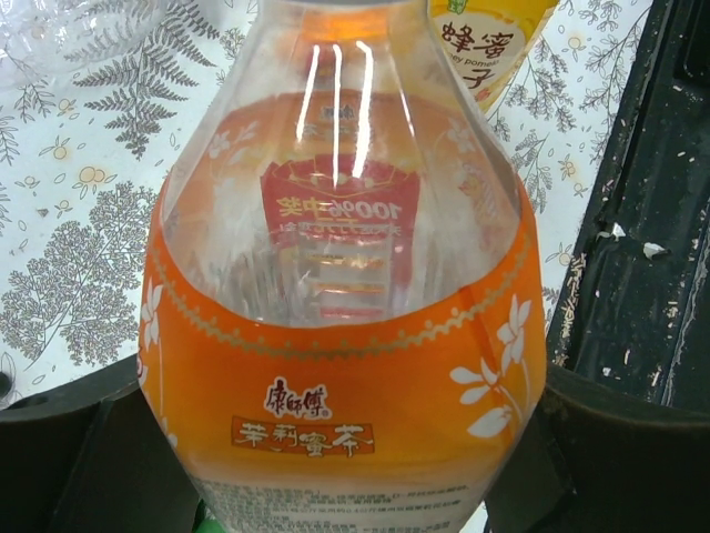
* **the surface at (591, 118) camera range:** 12 inches.
* **lens-to-surface at (596, 231) distance:** 12 inches.
* **depth of the surface at (337, 490):** 3 inches.
* **the surface at (214, 335) ↔ the surface at (641, 403) distance:** 3 inches.
* **less depth (the surface at (516, 88) vs the surface at (214, 335)):** The surface at (214, 335).
* **spatial distance the surface at (337, 490) to the surface at (516, 88):** 12 inches.
* **measured depth of the surface at (641, 403):** 3 inches.
